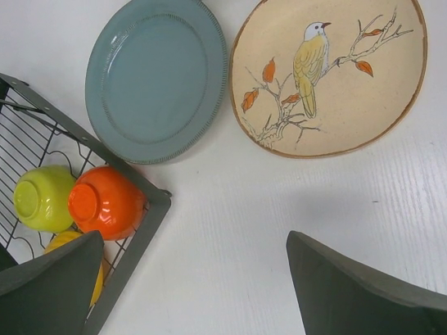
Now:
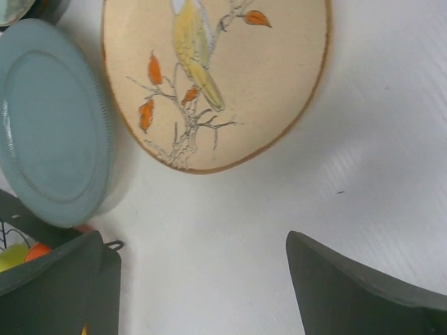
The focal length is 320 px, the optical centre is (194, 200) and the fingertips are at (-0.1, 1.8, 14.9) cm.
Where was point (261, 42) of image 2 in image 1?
[362, 83]
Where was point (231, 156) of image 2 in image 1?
[309, 151]
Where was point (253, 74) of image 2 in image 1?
[346, 102]
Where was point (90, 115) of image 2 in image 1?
[203, 83]
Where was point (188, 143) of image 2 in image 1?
[276, 132]
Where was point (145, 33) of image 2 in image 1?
[274, 43]
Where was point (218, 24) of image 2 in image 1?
[336, 60]
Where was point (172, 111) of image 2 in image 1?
[271, 105]
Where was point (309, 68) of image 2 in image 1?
[391, 111]
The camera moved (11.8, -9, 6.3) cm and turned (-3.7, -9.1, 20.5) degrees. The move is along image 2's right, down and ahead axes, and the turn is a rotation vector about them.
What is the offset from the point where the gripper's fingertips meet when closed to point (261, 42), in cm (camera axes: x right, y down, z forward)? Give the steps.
Same point in image 1: (362, 83)
Lens distortion: small
Corrected for the turn = (362, 83) rotated by (3.7, 9.1, -20.5) degrees = (374, -22)
Parallax in x = 374 − 261 = 113 px
Pixels from centre = 374 − 194 = 180 px
Depth = (focal length × move right − pixels from centre × move ahead) ÷ parallax = (320 × 11.8 − 180 × 6.3) ÷ 113 = (3776 − 1134) ÷ 113 = 2642 ÷ 113 = 23.4 cm
Right of the camera = (x − centre x) × depth ÷ focal length = (261 − 194) × 23.4 ÷ 320 = 4.9 cm
Down from the camera = (y − centre y) × depth ÷ focal length = (42 − 200) × 23.4 ÷ 320 = -11.6 cm
From the fingertips = (right, down, depth) − fingertips = (4.9, -11.6, 23.4) − (-0.1, 1.8, 14.9) = (5.0, -13.4, 8.5) cm
If I closed now, would that point be between the fingertips? no
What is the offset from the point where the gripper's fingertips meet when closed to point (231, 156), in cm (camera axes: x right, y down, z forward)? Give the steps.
Same point in image 1: (309, 151)
Lens distortion: small
Corrected for the turn = (309, 151) rotated by (3.7, 9.1, -20.5) degrees = (340, 76)
Parallax in x = 340 − 231 = 109 px
Pixels from centre = 340 − 194 = 146 px
Depth = (focal length × move right − pixels from centre × move ahead) ÷ parallax = (320 × 11.8 − 146 × 6.3) ÷ 109 = (3776 − 919.8) ÷ 109 = 2856.2 ÷ 109 = 26.2 cm
Right of the camera = (x − centre x) × depth ÷ focal length = (231 − 194) × 26.2 ÷ 320 = 3.0 cm
Down from the camera = (y − centre y) × depth ÷ focal length = (156 − 200) × 26.2 ÷ 320 = -3.6 cm
From the fingertips = (right, down, depth) − fingertips = (3.0, -3.6, 26.2) − (-0.1, 1.8, 14.9) = (3.1, -5.4, 11.3) cm
If I closed now, would that point be between the fingertips? no
